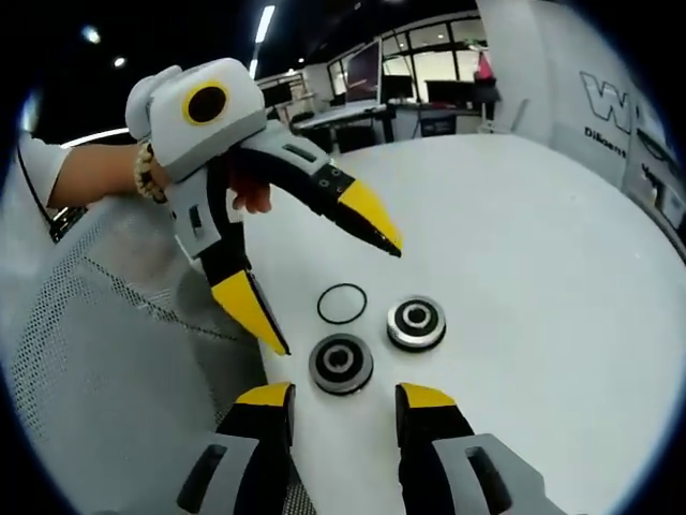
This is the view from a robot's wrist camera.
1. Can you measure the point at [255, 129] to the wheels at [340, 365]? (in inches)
6.3
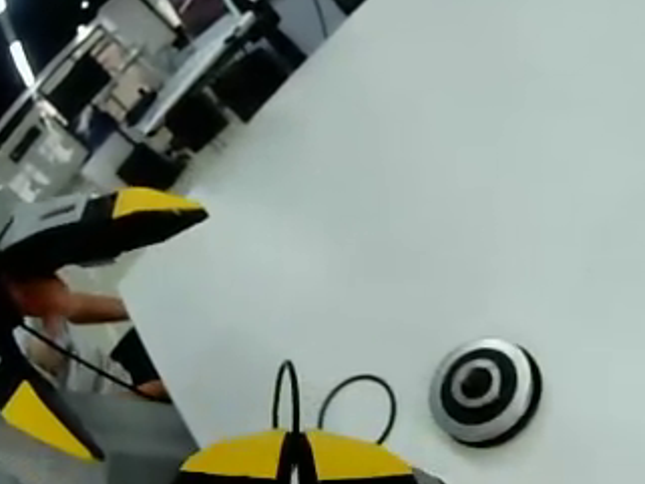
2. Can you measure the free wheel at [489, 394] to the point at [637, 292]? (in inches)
3.1
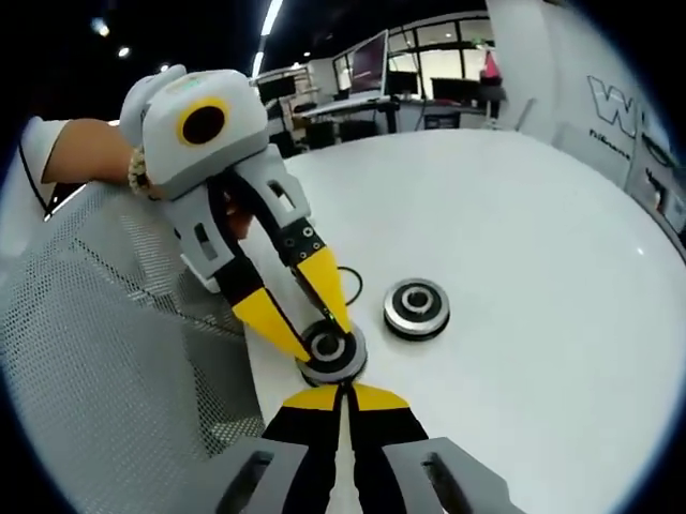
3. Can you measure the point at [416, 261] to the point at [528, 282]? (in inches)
4.2
